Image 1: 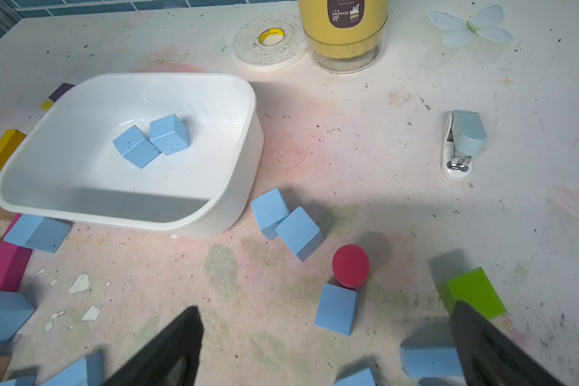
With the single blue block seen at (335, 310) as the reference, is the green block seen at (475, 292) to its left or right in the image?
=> right
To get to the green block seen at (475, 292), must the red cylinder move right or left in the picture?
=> right
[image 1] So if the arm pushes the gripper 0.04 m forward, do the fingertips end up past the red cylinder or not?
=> no
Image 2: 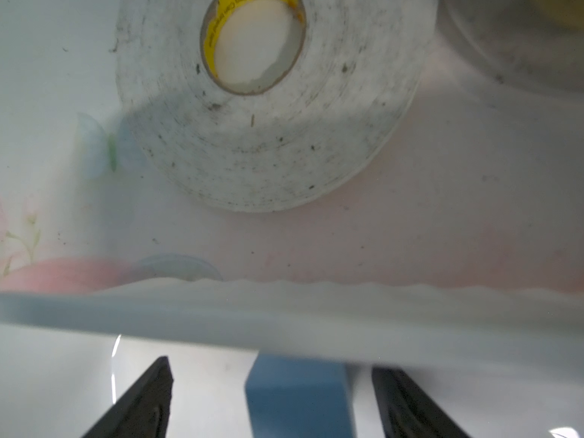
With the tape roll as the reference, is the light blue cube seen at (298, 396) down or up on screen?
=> down
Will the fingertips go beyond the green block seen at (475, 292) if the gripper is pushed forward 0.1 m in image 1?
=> yes
